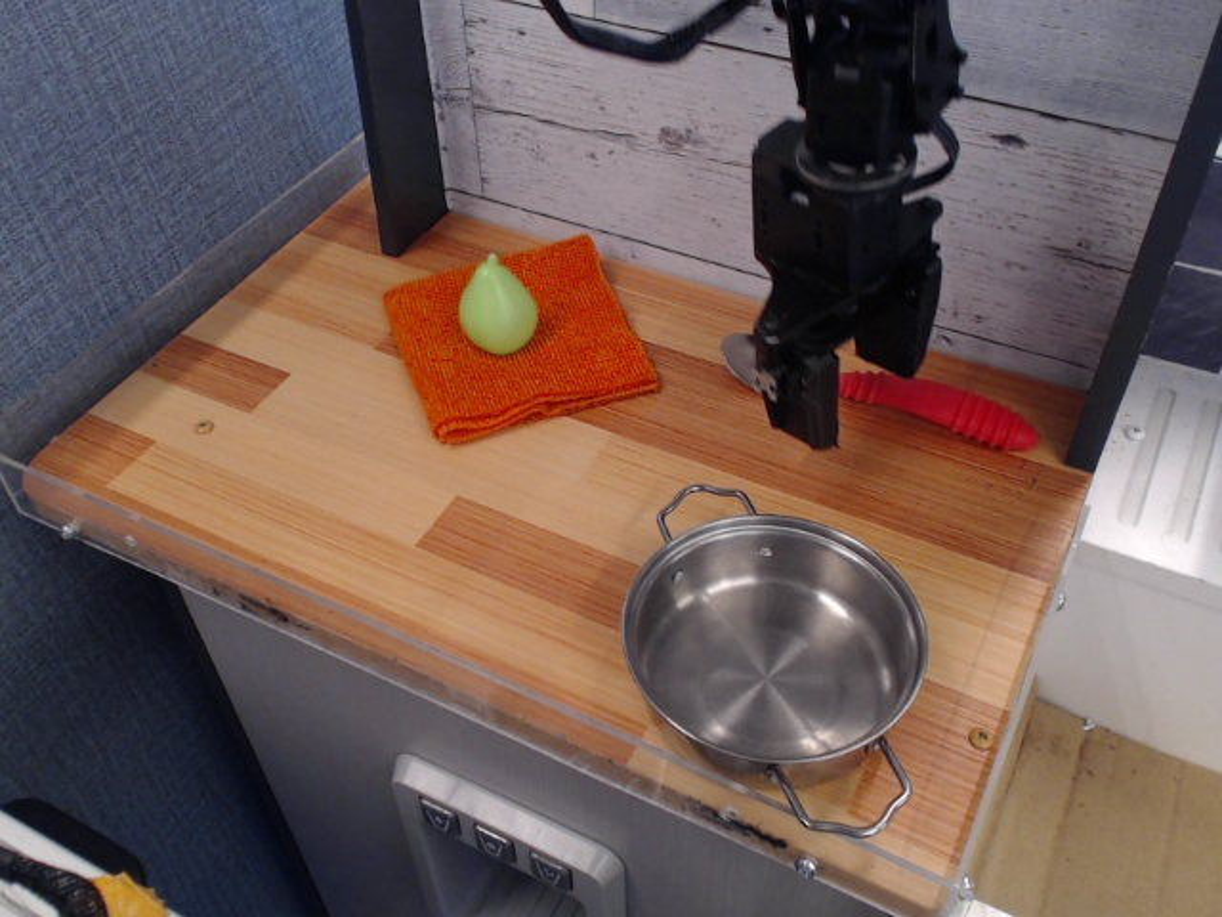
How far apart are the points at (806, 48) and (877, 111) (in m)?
0.033
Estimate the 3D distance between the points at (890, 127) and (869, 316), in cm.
8.7
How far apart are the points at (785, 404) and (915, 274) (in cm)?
7.0
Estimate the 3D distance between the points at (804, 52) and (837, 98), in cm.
2.0
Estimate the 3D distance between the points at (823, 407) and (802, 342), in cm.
2.8
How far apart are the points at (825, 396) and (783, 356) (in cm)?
2.2
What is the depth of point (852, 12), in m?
0.332
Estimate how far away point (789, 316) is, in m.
0.403
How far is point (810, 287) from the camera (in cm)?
41.4
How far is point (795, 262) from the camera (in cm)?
42.3
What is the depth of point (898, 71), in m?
0.360
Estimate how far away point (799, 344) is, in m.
0.409
